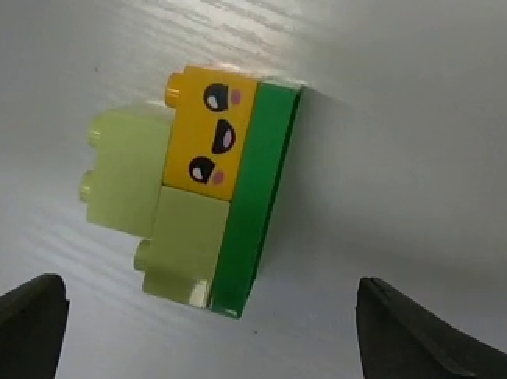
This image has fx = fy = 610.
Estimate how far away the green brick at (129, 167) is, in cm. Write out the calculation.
True size ≈ 1.8 cm
Edges: (96, 162), (160, 173)
Size in the image = √((160 − 96)² + (173 − 162)²) = 65 px
Distance from the camera = focal length × true size / size in the image = 610 × 1.8 / 65 = 16.9 cm
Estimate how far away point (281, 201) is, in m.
0.189
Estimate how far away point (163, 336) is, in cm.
20.6
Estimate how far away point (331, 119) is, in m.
0.180
